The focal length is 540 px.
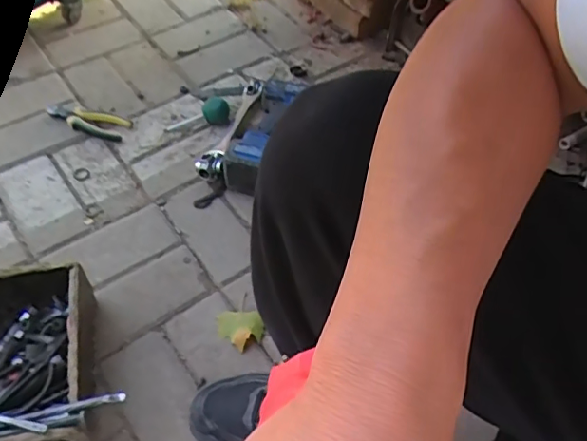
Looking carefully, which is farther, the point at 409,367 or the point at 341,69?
the point at 341,69

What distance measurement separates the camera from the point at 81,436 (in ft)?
1.97

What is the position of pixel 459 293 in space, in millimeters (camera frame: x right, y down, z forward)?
(64, 28, 209)

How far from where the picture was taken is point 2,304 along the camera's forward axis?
0.71 meters

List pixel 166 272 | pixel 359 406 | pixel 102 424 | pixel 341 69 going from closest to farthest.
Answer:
pixel 359 406, pixel 102 424, pixel 166 272, pixel 341 69

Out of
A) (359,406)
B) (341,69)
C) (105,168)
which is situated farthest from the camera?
(341,69)

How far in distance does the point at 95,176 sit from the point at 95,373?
340mm

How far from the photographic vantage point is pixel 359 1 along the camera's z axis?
1.01 metres

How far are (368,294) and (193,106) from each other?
0.82 metres

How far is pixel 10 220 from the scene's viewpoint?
0.83 metres

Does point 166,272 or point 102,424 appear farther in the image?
point 166,272

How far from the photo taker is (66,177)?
883 mm

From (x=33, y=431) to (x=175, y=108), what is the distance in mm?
586

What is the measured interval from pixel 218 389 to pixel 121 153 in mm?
454

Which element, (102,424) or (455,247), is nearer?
(455,247)

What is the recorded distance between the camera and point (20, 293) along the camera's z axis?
2.378ft

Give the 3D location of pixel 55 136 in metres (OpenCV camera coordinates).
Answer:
(-0.406, -0.143, 0.921)

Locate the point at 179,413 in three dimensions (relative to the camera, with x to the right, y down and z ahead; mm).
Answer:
(-143, 244, 681)

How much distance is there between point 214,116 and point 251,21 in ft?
0.97

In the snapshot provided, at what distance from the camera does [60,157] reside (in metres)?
0.90

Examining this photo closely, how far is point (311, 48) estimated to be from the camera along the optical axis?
3.478 ft

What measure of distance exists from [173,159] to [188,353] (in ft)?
1.10

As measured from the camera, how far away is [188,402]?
694 millimetres
